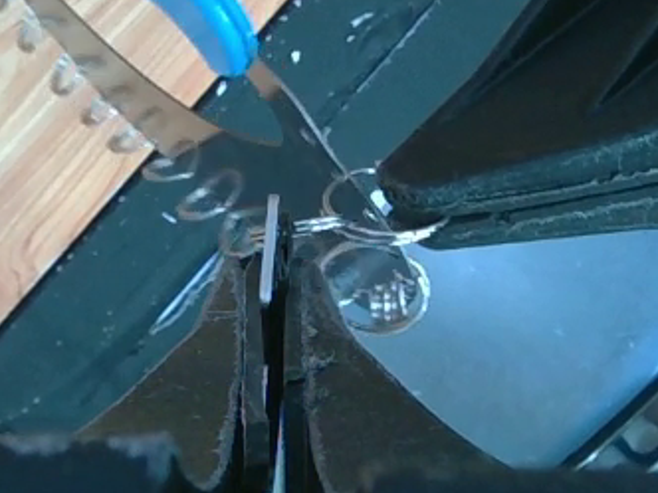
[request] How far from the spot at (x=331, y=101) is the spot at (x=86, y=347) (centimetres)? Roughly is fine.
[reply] 18 centimetres.
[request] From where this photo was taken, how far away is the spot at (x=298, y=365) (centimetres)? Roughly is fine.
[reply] 10 centimetres.
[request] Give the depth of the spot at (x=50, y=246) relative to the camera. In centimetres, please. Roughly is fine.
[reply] 41 centimetres.
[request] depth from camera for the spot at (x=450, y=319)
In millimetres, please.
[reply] 575 millimetres.
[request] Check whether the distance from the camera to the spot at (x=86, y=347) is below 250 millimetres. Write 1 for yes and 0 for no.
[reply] 0
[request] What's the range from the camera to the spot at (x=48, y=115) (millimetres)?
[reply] 386 millimetres.
